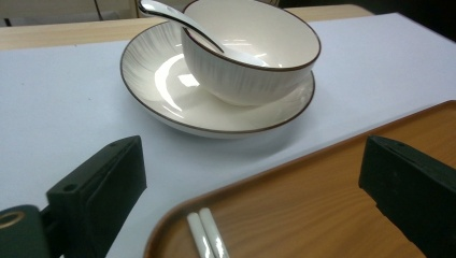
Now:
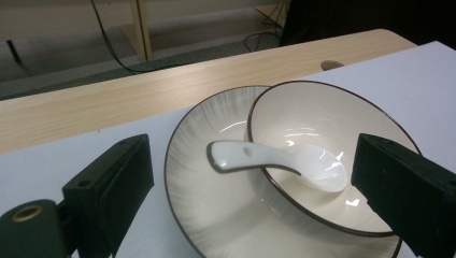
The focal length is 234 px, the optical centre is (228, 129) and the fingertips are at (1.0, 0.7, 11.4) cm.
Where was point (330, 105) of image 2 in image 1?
[258, 18]
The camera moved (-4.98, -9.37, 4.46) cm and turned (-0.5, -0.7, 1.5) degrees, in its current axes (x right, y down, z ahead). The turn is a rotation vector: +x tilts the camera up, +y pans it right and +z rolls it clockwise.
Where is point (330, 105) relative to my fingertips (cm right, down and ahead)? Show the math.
Match in image 1: (258, 18)
Lens distortion: small
Corrected for the turn = (258, 18) rotated by (0.5, 0.7, -1.5) degrees = (258, 15)
Parallax in y = 15 − 105 = -90 px
Pixels from centre = 15 − 129 = -114 px
Depth = (focal length × move down − pixels from centre × move ahead) / parallax = (234 × (-9.37) − (-114) × 4.46) / (-90) = (-2192.58 − (-508.44)) / (-90) = -1684.14 / (-90) = 18.7 cm
Right of the camera = (x − centre x) × depth / focal length = (330 − 228) × 18.7 / 234 = 8.2 cm
Down from the camera = (y − centre y) × depth / focal length = (105 − 129) × 18.7 / 234 = -1.9 cm
Offset = (right, down, depth) − fingertips = (8.2, -1.9, 18.7) − (1.0, 0.7, 11.4) = (7.2, -2.6, 7.3) cm
Between the fingers? no
